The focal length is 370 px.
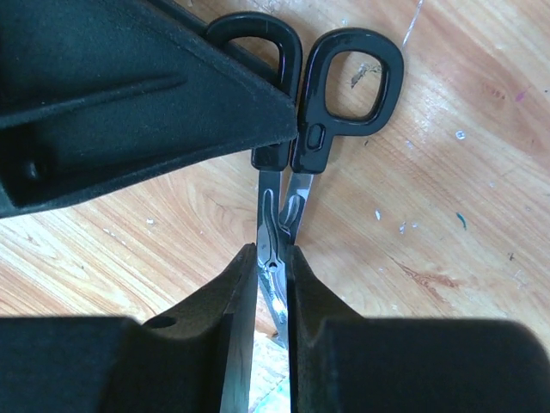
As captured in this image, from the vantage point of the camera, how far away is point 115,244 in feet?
0.591

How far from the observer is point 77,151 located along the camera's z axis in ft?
0.330

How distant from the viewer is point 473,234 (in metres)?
0.134

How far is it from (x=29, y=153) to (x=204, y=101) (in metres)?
0.047

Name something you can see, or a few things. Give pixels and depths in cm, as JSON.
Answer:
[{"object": "scissors", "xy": [304, 147], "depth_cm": 12.4}]

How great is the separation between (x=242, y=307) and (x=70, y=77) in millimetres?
71

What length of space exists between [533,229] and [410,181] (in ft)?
0.153

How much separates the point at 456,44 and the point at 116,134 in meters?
0.102

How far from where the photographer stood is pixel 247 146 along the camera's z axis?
0.112 metres

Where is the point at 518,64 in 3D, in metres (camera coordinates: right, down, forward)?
(0.073, -0.042, 0.106)

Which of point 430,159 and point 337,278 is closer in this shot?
point 430,159

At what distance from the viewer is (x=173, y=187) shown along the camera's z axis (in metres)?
0.157

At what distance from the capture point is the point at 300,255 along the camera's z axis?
0.423 ft

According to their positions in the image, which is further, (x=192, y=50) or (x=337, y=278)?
(x=337, y=278)

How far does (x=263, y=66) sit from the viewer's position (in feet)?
0.390

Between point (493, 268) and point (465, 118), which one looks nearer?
point (465, 118)

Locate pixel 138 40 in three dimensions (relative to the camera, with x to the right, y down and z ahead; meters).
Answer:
(-0.033, -0.041, 0.091)

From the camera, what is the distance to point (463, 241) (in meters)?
0.136
